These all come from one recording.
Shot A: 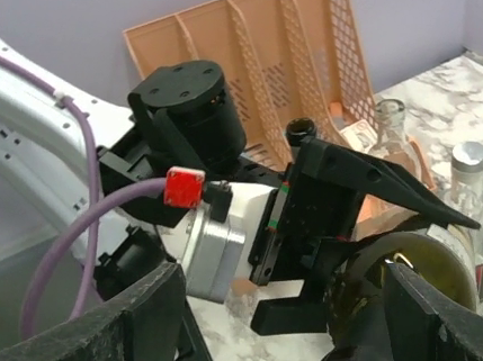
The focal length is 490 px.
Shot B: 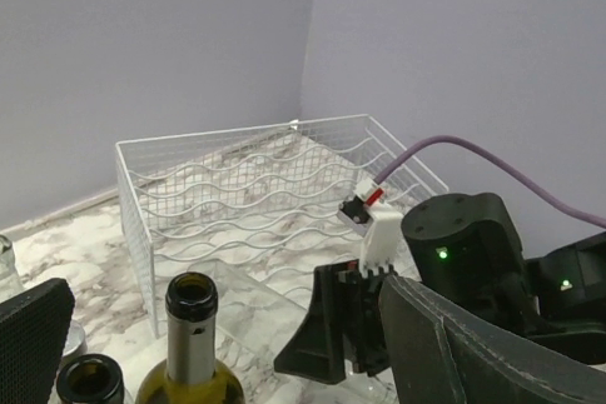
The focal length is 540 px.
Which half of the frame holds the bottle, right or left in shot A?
right
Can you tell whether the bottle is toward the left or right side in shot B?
left
